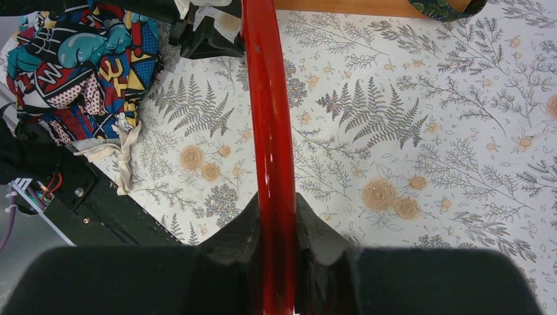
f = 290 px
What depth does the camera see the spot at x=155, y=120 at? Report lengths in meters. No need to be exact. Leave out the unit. 0.47
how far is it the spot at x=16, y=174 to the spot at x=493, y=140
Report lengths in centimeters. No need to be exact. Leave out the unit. 69
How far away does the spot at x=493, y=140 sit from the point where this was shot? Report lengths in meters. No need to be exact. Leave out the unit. 0.38
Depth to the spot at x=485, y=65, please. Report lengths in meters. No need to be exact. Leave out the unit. 0.39
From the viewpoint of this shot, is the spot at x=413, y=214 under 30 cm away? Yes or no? no
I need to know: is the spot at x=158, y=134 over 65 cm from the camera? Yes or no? no
